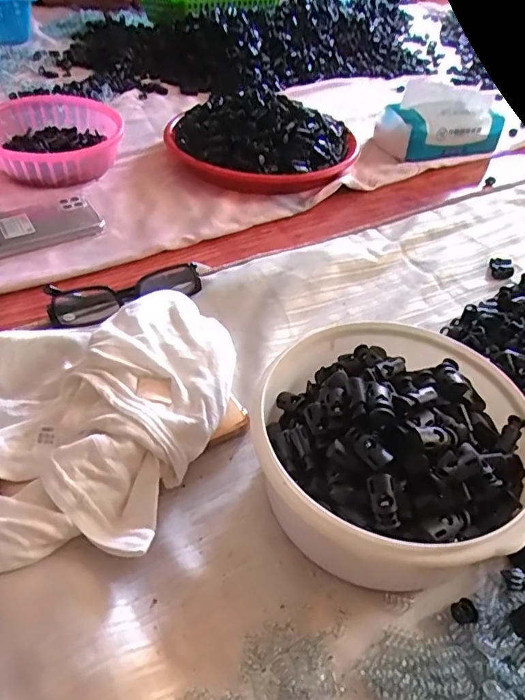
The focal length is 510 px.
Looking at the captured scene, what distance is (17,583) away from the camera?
0.28 meters

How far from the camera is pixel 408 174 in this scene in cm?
67.9

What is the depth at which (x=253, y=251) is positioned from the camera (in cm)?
54.5

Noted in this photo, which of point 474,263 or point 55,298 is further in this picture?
point 474,263

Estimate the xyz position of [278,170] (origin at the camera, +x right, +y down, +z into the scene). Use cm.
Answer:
(1.9, -21.5, 61.1)

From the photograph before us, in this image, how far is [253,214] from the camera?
23.21 inches

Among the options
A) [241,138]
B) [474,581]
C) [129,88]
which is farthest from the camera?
[129,88]

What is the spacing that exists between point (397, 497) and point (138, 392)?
169 millimetres

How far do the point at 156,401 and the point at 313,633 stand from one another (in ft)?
0.53

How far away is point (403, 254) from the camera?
53.3 centimetres

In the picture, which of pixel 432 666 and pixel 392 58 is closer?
pixel 432 666

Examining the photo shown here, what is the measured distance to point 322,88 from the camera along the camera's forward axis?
937mm

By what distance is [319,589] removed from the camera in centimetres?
29.1

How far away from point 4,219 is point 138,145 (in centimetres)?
25.6

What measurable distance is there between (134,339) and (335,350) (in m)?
0.14

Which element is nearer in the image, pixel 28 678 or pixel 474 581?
pixel 28 678

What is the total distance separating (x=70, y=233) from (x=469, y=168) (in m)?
0.54

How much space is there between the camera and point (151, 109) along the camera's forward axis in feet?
2.77

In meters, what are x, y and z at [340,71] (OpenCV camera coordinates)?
(0.151, -0.538, 0.990)

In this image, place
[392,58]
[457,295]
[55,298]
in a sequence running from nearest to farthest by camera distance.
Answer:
[55,298] → [457,295] → [392,58]

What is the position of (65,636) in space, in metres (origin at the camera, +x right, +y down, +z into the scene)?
(-0.100, 0.146, 0.260)

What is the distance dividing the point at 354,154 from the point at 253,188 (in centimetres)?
14.9

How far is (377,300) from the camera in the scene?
48.0 centimetres
